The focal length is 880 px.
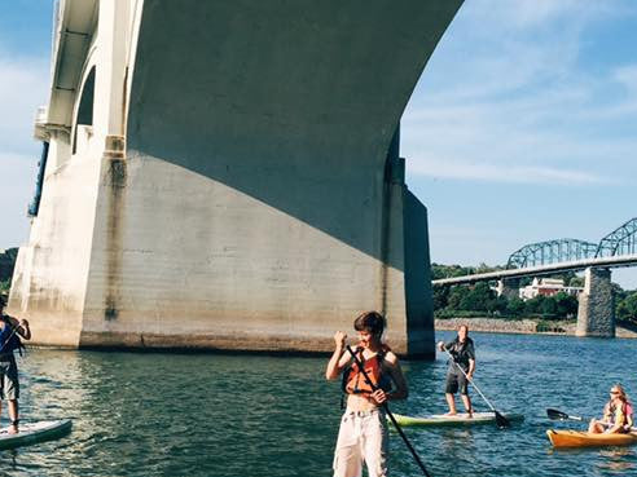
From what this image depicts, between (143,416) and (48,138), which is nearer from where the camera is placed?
(143,416)

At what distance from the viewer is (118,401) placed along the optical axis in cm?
1995

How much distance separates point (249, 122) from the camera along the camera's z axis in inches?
1416

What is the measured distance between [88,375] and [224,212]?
464 inches

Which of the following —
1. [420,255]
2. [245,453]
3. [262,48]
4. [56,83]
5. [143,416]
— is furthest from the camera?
[56,83]

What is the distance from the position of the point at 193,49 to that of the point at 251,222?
7.00 metres

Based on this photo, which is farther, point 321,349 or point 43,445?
point 321,349

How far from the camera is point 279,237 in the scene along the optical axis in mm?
36451

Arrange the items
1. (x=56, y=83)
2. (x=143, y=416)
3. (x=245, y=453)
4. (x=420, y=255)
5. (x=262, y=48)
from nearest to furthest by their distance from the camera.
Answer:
1. (x=245, y=453)
2. (x=143, y=416)
3. (x=262, y=48)
4. (x=420, y=255)
5. (x=56, y=83)

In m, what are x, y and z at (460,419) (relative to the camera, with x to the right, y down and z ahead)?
(3.07, 3.93, 18.77)

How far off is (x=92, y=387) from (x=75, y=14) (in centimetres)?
3681

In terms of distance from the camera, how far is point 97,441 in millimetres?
14904

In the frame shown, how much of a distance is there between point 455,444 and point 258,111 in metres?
22.1

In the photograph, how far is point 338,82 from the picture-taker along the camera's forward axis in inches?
1395

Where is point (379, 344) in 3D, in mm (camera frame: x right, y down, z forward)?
(582, 1006, 8298)

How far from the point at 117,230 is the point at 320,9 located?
11158 millimetres

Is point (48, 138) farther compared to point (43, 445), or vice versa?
point (48, 138)

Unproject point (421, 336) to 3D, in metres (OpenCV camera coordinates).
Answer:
(4.58, 4.38, 38.92)

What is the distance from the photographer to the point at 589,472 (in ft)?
45.3

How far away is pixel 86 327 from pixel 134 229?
4.12 meters

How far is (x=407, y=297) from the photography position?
1509 inches

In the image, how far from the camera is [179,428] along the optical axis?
16.2 metres

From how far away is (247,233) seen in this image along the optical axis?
36.1 metres
